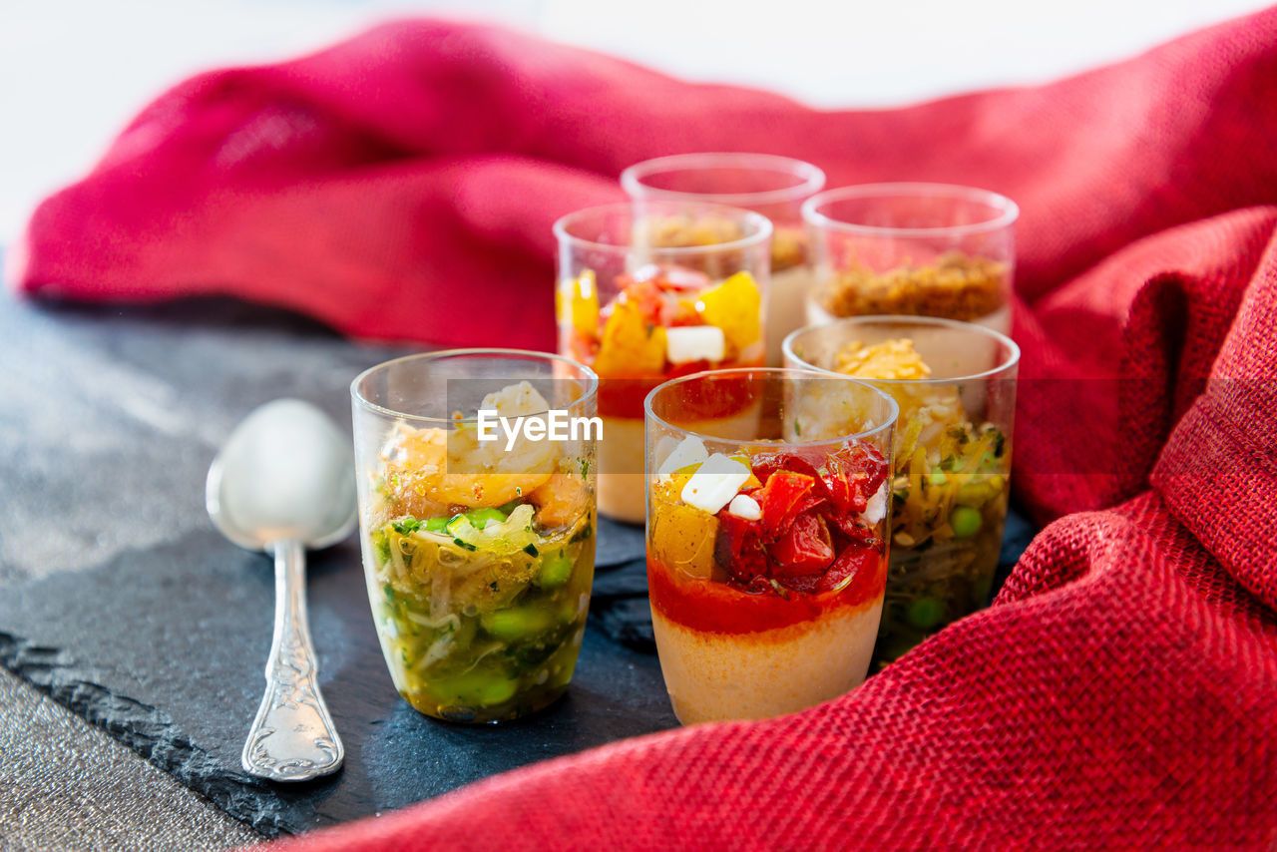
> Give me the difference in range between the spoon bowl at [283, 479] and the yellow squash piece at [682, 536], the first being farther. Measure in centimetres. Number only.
9
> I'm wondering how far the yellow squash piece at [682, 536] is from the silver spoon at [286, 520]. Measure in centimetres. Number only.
11
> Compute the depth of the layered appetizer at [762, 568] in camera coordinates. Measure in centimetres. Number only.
31
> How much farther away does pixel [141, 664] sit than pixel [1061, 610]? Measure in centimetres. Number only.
6
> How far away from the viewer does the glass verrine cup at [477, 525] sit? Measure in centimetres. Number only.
32
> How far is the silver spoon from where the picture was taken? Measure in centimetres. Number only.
39
